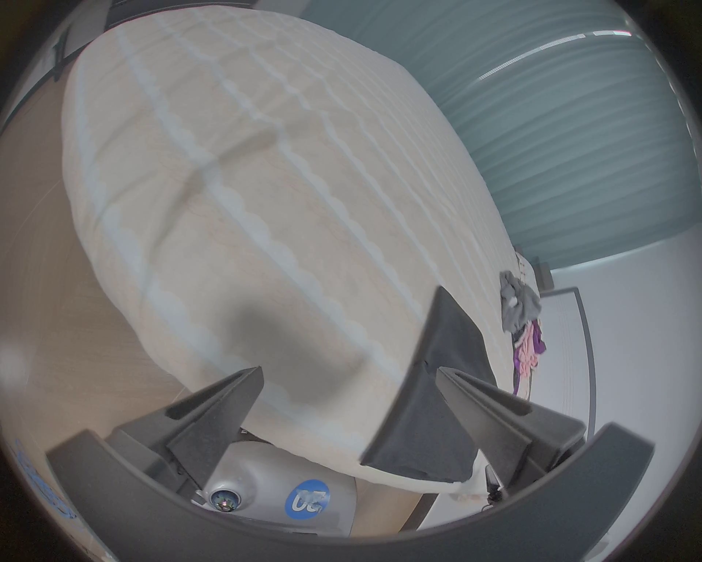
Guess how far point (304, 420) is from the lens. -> Depth: 119 mm.
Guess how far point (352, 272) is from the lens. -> Depth: 170 mm.
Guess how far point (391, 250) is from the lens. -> Depth: 208 mm.
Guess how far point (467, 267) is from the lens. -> Depth: 347 mm.
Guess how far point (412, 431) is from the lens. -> Depth: 158 mm.
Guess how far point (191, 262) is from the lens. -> Depth: 96 mm.
